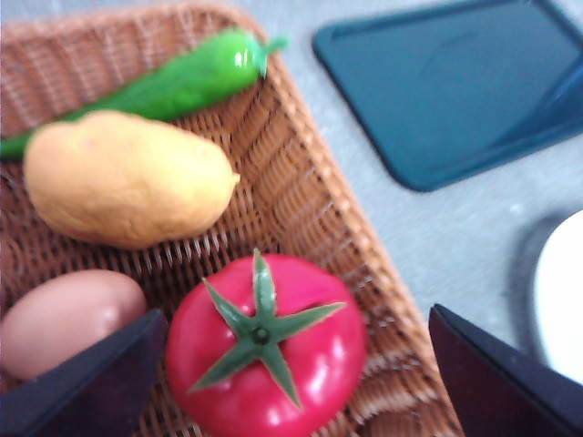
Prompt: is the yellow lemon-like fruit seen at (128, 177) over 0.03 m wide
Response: Yep

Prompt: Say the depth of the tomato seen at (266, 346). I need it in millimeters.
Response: 150

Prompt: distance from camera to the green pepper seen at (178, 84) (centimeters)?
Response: 22

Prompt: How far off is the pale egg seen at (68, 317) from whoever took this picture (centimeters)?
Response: 17

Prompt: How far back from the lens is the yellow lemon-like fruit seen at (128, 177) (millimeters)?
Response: 181

